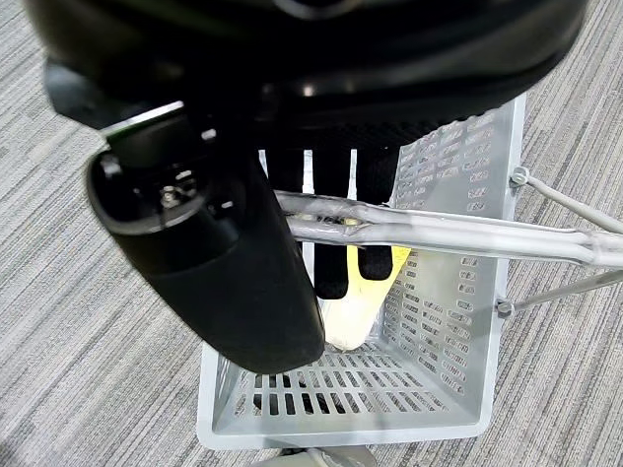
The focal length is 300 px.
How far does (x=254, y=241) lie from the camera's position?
6.5 cm

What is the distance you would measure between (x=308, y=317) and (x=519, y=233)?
80 mm

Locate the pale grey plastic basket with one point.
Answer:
(458, 291)

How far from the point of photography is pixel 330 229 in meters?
0.106

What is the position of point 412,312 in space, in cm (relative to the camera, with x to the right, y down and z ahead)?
(12.5, 9.8, 36.8)

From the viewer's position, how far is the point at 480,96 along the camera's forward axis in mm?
63

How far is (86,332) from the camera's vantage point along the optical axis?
0.619 meters

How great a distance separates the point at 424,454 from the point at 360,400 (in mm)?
380

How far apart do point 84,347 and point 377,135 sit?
2.527 feet

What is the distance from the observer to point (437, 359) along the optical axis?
1.013ft

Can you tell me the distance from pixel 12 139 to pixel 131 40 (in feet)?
3.713

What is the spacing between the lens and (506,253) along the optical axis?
109 mm

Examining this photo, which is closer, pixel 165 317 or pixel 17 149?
pixel 165 317

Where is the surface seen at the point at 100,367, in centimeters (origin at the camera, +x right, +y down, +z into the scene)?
(-42.8, 27.3, 59.2)

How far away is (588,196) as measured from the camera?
69.2cm

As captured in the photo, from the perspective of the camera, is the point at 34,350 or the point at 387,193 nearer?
the point at 387,193

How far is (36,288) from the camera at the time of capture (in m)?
0.657

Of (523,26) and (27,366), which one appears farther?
(27,366)
